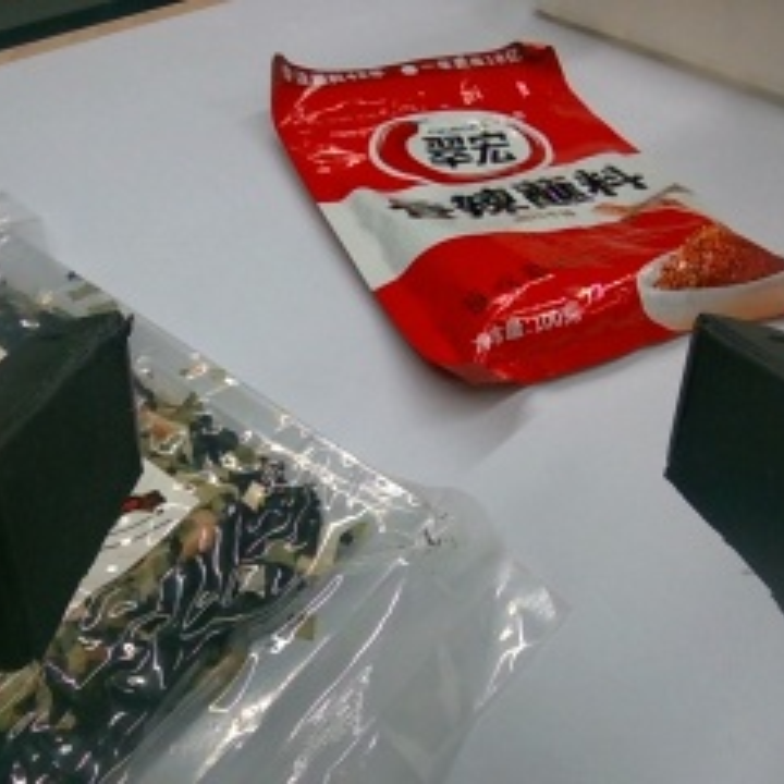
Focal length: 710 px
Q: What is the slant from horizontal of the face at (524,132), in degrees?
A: 5
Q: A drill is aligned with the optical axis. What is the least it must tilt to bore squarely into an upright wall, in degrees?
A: 47
